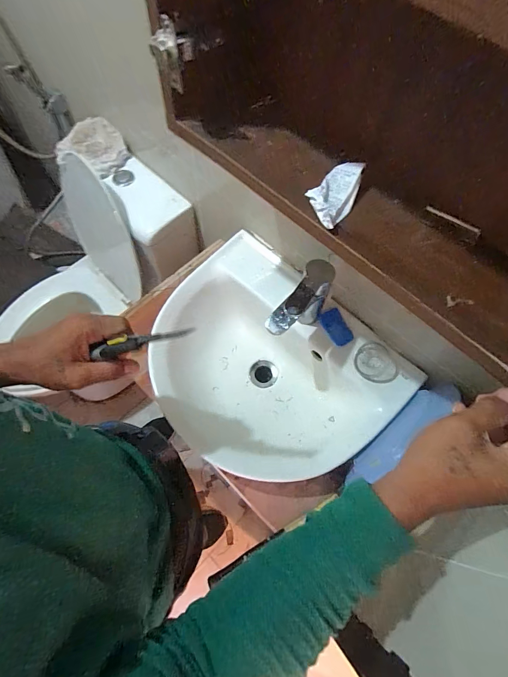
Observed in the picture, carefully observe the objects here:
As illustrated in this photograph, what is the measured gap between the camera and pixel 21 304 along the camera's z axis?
3.292ft

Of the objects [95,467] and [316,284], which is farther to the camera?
[316,284]

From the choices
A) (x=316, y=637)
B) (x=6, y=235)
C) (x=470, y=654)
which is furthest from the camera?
(x=6, y=235)

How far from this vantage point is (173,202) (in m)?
0.821

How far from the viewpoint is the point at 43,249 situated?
4.349 feet

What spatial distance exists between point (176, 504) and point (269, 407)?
10.95 inches

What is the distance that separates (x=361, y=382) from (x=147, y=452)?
418 millimetres

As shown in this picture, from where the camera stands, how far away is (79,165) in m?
0.809

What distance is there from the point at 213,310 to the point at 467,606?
2.012 feet

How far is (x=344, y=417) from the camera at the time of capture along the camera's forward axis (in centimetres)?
65.9

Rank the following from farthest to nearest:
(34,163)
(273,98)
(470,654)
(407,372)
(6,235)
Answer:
(34,163) > (6,235) > (407,372) > (273,98) > (470,654)

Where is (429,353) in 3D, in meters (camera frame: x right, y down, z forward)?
(0.307, 0.026, 0.602)

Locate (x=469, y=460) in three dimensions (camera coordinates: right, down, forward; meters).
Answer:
(0.172, 0.097, 0.274)

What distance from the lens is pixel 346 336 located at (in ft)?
2.153

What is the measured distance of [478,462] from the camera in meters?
0.271

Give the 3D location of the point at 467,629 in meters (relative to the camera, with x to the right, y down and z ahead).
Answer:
(0.237, 0.324, 0.382)

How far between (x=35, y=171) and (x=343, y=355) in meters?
1.517

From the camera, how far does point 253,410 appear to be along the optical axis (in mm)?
716

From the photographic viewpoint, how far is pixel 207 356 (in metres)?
0.751

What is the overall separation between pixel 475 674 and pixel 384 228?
1.521ft

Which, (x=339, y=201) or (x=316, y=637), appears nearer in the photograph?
(x=316, y=637)

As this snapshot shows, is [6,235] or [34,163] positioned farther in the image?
[34,163]

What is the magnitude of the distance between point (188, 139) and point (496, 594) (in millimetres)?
650
